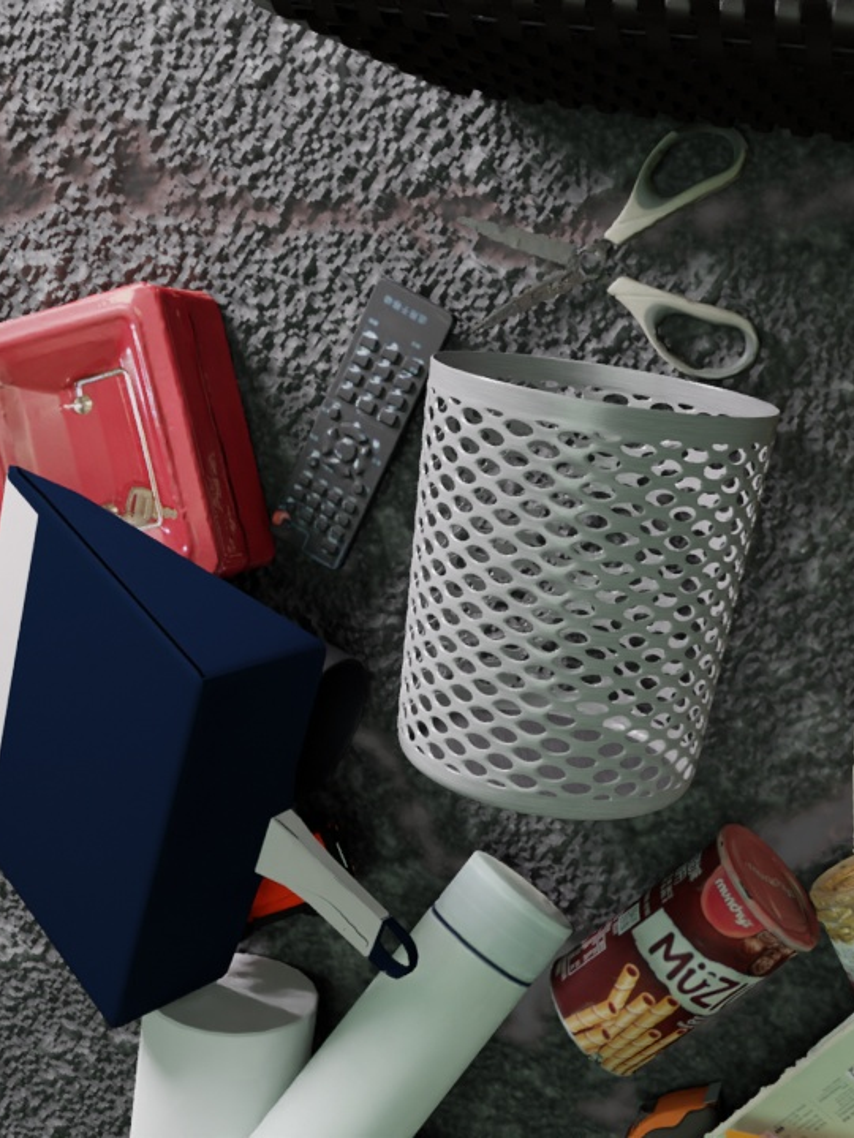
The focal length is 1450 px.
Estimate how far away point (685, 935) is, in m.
0.686
